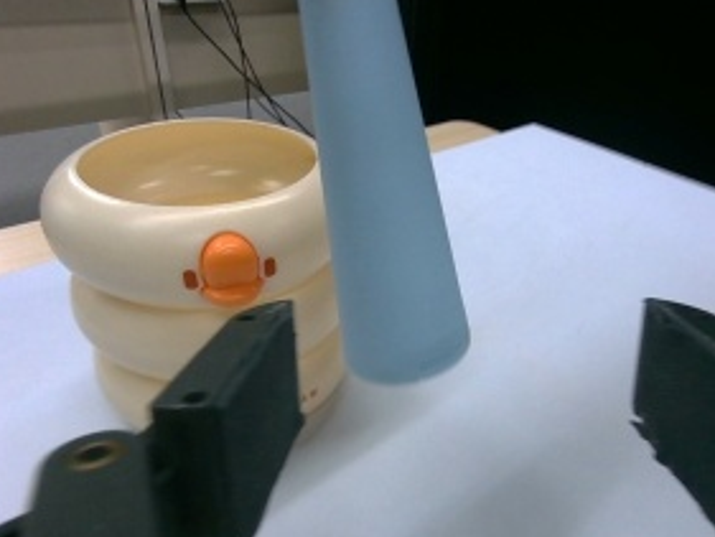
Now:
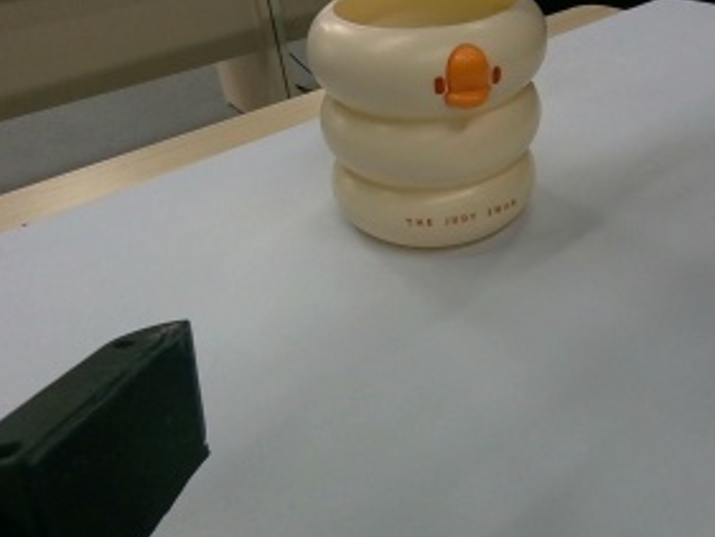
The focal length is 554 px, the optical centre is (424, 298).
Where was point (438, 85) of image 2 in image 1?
[189, 279]
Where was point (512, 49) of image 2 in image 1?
[289, 239]
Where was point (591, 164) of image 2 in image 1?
hidden
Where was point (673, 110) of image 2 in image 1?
[520, 257]
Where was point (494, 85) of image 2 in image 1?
[268, 278]
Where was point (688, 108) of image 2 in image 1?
[535, 255]
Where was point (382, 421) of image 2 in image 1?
out of view
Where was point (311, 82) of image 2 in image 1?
hidden
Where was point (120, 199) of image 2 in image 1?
out of view
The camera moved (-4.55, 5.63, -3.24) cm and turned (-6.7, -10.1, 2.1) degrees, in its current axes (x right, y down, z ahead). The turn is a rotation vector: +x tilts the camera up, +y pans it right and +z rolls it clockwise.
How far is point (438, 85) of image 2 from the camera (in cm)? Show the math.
Same point in image 1: (189, 279)
Lens distortion: small
With the camera's turn undone = (189, 279) rotated by (6.7, 10.1, -2.1) degrees = (294, 223)
Parallax in x = 294 - 438 = -144 px
Pixels from centre = 294 - 424 = -130 px
Depth = (focal length · move right - pixels from centre · move ahead) / parallax = (554 · (-4.55) - (-130) · (-3.24)) / (-144) = (-2520.7 - 421.2) / (-144) = -2941.9 / (-144) = 20.4 cm
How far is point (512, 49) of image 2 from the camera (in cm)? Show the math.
Same point in image 1: (289, 239)
Lens distortion: small
With the camera's turn undone = (289, 239) rotated by (6.7, 10.1, -2.1) degrees = (385, 178)
Parallax in y = 178 - 49 = 129 px
Pixels from centre = 178 - 298 = -120 px
Depth = (focal length · move down - pixels from centre · move ahead) / parallax = (554 · 5.63 - (-120) · (-3.24)) / 129 = (3119.02 - 388.8) / 129 = 2730.22 / 129 = 21.2 cm
